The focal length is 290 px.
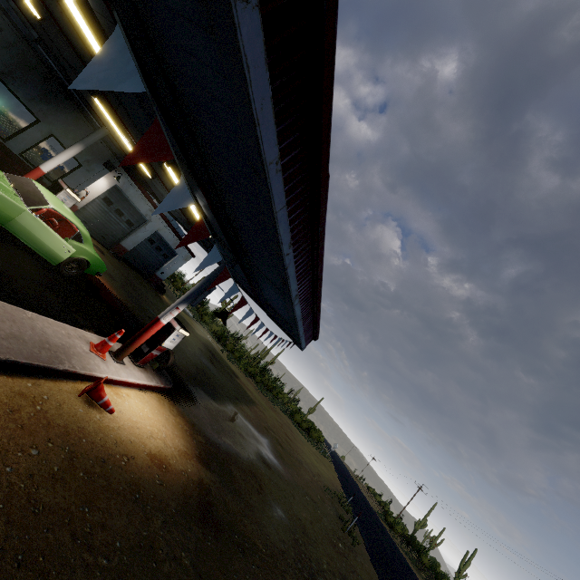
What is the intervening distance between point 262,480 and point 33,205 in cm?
1055

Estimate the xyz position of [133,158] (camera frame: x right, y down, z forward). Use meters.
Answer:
(-1.12, -0.94, 2.07)

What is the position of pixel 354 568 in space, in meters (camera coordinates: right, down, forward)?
(2.37, 10.19, 10.61)

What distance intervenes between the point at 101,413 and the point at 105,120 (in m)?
9.73

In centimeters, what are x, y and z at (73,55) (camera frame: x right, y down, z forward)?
(-522, -566, 700)

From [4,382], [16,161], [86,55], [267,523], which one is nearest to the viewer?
[4,382]

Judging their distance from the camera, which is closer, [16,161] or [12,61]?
[12,61]

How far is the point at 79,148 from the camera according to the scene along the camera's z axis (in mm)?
9938

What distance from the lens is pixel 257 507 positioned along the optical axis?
7688mm

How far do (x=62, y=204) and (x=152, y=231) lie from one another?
12.5m

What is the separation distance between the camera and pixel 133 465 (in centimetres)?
488

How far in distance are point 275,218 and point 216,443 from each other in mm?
8139

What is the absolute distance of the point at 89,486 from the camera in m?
3.84

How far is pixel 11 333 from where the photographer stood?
4.62 m

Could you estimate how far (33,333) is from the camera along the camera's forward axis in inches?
201

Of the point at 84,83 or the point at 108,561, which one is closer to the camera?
the point at 84,83

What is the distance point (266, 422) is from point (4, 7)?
915 inches

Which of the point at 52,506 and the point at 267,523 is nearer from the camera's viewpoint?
the point at 52,506

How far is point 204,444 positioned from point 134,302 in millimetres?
8909

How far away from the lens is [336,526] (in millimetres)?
13461

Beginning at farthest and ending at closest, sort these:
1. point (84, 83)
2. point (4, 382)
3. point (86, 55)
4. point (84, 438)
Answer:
point (86, 55) > point (84, 438) > point (4, 382) > point (84, 83)

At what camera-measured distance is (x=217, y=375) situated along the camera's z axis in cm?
1856

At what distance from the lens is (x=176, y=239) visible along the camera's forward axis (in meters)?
22.7
